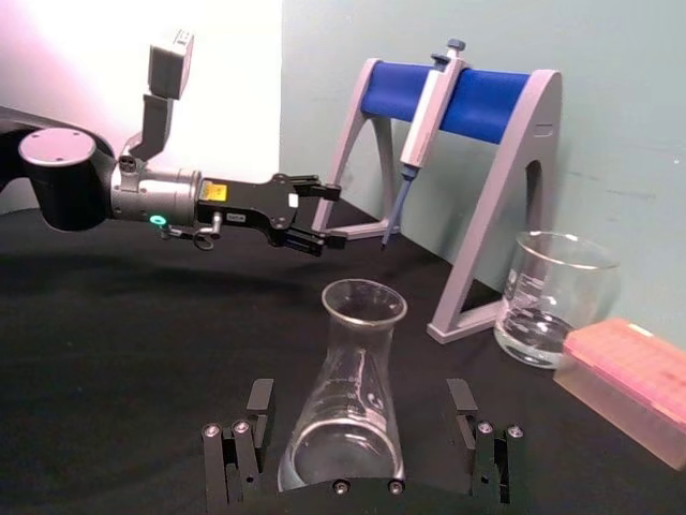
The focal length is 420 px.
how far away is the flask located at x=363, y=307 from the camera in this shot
0.238 m.
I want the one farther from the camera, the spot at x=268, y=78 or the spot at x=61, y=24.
The spot at x=268, y=78.
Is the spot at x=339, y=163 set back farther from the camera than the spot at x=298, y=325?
Yes.
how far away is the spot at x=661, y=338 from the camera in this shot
0.406 m.
